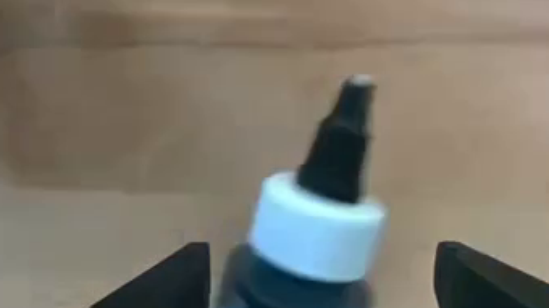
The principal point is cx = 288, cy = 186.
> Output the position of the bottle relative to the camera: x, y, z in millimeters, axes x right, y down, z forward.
2, 24, 107
